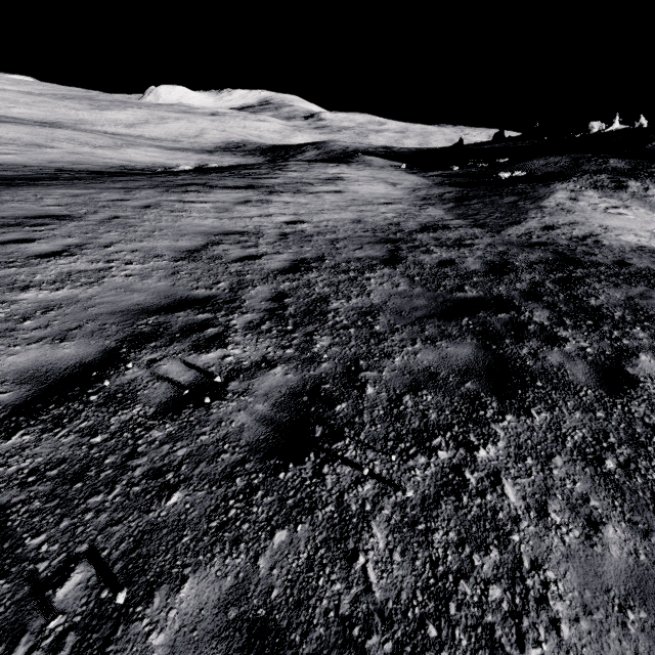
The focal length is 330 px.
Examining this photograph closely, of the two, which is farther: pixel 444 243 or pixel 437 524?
pixel 444 243

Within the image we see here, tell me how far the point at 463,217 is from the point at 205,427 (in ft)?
40.4

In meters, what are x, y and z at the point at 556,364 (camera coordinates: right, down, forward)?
(2.49, 0.41, 3.56)

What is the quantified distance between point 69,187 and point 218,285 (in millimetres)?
9208

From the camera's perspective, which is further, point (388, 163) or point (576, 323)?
point (388, 163)

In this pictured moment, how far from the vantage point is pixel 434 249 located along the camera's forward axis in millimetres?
7992

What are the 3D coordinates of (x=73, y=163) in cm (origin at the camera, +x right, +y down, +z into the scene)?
(-2944, -1901, 3791)

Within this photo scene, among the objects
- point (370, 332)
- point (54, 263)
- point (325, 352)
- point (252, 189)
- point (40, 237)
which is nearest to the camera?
point (325, 352)

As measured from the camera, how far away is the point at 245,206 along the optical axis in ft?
35.4

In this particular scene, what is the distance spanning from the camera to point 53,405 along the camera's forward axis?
8.93 ft

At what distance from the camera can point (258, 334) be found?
3.95 m

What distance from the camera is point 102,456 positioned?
2.35 m

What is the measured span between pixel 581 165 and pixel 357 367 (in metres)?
29.9

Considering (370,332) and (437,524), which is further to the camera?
(370,332)

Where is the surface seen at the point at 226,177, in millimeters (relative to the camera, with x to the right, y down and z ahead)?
(-4713, -7010, 15312)

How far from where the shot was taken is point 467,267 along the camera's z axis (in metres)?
6.75

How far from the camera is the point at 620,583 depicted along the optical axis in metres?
1.70

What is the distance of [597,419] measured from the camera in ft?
9.22

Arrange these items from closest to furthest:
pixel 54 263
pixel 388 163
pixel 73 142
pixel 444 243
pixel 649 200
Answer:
pixel 54 263
pixel 444 243
pixel 649 200
pixel 388 163
pixel 73 142

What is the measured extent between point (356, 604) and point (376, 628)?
0.41 feet

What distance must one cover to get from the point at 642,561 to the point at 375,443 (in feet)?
5.21

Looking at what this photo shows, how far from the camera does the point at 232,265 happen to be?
6090 mm

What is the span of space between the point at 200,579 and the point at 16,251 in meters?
6.60
